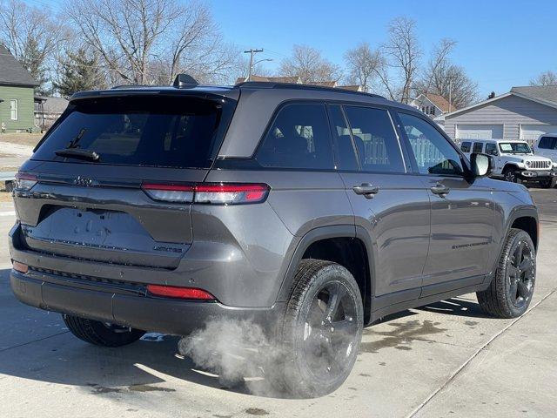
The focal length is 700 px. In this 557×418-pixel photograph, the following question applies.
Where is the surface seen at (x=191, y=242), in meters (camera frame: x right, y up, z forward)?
(-0.46, -0.18, 3.67)

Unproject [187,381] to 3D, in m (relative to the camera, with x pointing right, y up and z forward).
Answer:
(-0.60, -1.13, 4.59)

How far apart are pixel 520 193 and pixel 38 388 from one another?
173 inches

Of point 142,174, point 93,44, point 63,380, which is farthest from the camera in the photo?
point 93,44

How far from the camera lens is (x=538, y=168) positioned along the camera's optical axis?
997 inches

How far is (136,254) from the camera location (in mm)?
3777

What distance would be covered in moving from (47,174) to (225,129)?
119 centimetres

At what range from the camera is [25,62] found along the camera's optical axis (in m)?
72.1

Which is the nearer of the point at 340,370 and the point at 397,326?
the point at 340,370

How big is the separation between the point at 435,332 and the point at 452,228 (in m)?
1.07

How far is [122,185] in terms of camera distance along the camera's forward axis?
12.6 feet

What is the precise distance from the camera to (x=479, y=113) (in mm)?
43562

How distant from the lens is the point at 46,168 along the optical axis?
427cm

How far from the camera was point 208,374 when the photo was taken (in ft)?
15.5

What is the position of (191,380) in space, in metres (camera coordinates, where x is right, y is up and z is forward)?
(-0.58, -1.13, 4.62)

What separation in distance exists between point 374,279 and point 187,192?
1556mm

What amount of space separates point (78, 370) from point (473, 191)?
331cm

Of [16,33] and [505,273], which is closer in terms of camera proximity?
[505,273]

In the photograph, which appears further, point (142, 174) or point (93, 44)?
point (93, 44)

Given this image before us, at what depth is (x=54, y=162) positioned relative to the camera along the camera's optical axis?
4.28 metres

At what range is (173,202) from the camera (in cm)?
368

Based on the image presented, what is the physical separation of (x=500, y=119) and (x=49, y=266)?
4135 centimetres

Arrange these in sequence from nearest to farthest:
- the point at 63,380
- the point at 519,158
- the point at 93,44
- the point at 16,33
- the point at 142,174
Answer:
the point at 142,174, the point at 63,380, the point at 519,158, the point at 93,44, the point at 16,33
